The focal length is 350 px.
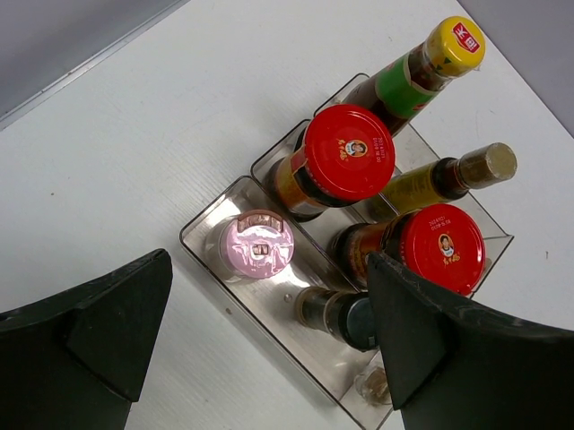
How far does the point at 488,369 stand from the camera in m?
0.061

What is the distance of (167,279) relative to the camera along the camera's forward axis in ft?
0.479

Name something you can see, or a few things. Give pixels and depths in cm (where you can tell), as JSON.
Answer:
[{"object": "clear tiered rack", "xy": [296, 285]}, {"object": "slim yellowish bottle", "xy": [447, 176], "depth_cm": 27.7}, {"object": "pink-capped bottle", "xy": [257, 246], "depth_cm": 23.3}, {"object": "red-lidded jar", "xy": [345, 154], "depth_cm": 23.1}, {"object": "dark-capped bottle", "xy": [345, 313], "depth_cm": 24.5}, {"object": "yellow-capped green-labelled bottle", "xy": [421, 72], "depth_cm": 21.9}]

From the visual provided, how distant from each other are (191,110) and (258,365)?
254 millimetres

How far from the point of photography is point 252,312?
0.333 m

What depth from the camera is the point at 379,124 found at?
0.242 m

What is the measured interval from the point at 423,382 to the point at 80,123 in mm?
340

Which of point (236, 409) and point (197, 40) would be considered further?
point (197, 40)

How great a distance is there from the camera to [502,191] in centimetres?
43.9

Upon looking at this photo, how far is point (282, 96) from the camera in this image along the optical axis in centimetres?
37.6

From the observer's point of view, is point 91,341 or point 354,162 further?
point 354,162

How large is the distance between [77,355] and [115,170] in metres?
0.268

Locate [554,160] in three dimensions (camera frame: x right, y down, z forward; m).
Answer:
(0.371, -0.078, 0.471)

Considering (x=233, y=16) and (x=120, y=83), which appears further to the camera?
(x=233, y=16)

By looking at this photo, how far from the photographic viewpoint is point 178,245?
1.065ft

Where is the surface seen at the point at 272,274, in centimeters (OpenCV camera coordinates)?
(-0.5, 3.7, 23.4)

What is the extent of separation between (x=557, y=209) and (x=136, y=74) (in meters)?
0.534

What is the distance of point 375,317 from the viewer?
5.26 inches
